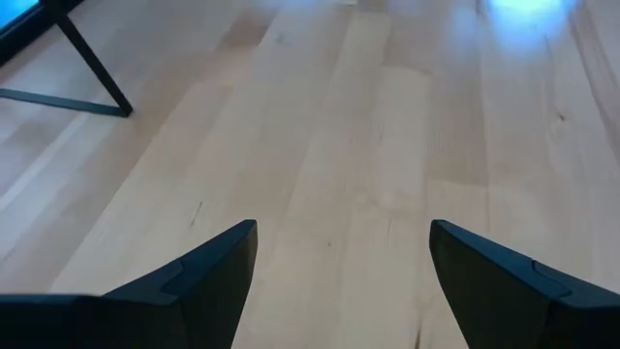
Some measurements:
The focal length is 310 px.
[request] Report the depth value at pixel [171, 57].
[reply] Approx. 34.6 centimetres.
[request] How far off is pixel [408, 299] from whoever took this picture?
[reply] Approx. 19.1 centimetres.
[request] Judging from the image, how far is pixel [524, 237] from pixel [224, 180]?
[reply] Approx. 21.8 centimetres.
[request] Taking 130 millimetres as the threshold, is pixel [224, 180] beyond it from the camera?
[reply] Yes.
